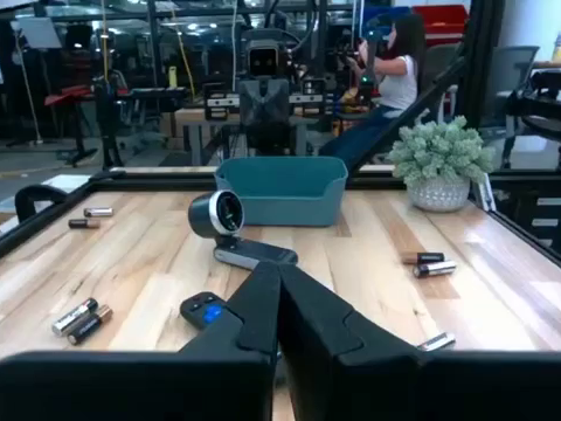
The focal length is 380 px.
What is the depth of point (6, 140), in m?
4.810
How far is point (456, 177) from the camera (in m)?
0.615
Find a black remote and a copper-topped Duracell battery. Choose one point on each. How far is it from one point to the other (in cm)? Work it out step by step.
Black remote: pixel (201, 309), depth ≈ 36.6 cm
Copper-topped Duracell battery: pixel (84, 309), depth ≈ 38.6 cm
Offset in the image plane ≈ 12.2 cm
Depth offset = 38.6 - 36.6 = 2.0 cm
Distance = sqrt(offset in the image plane^2 + depth offset^2) = sqrt(12.2^2 + 2.0^2) = 12.4 cm
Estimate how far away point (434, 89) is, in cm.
65.8
